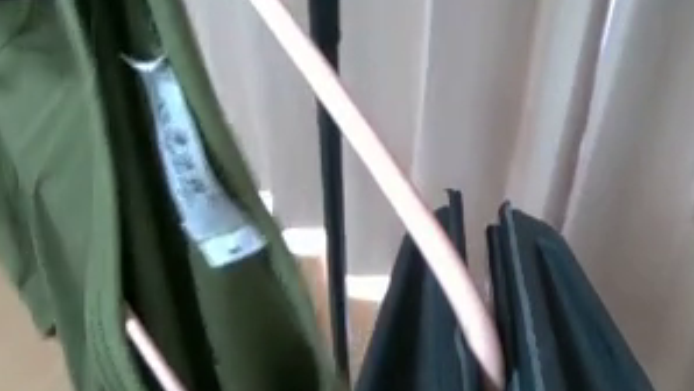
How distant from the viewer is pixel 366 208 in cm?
117.3

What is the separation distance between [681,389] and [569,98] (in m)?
0.399

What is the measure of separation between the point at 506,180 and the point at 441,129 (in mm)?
102

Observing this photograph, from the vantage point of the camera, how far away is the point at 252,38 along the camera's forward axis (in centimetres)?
113.3

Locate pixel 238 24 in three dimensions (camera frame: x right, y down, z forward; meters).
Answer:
(-0.151, -0.244, 1.134)

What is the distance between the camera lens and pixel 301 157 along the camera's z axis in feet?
3.977

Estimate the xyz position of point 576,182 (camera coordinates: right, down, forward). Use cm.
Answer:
(25.7, -1.4, 82.5)

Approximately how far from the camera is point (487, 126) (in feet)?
2.814

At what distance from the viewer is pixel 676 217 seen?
29.34 inches

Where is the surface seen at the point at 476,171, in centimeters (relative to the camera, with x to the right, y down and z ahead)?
(16.0, -2.9, 91.5)

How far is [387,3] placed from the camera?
900 millimetres

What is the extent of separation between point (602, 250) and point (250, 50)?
1.953 ft

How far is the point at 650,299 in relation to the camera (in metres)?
0.831

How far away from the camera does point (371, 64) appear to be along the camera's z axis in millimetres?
962

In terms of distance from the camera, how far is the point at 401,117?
1.015m
